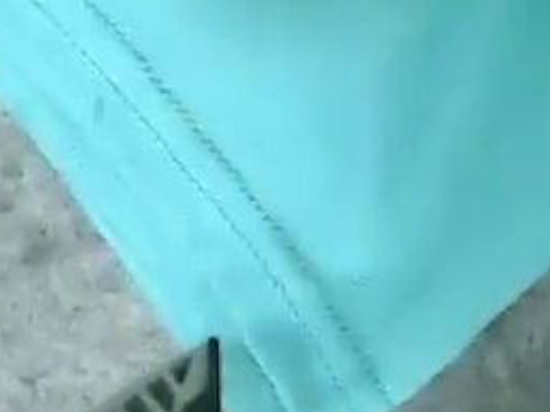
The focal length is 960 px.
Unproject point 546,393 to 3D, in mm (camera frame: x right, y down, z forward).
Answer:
(62, 43, 218)

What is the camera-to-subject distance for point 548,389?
8.56 inches

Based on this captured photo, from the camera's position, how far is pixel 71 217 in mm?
201

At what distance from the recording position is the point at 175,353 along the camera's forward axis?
215 millimetres

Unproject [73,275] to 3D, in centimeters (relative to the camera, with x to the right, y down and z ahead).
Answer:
(-4.3, 1.5, 20.7)

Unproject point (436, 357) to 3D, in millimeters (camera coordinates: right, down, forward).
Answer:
(35, 33, 204)

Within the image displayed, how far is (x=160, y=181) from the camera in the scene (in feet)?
0.628

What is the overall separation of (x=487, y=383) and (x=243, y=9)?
0.102m

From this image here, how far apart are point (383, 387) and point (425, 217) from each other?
4.0 centimetres

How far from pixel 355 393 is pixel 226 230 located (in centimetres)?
4.6

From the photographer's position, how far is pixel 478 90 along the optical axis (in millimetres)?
183

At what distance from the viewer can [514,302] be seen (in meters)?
0.208

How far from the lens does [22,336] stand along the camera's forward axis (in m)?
0.214

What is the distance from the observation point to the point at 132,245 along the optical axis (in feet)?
0.656

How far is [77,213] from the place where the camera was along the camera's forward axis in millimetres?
201

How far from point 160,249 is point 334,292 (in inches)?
1.46
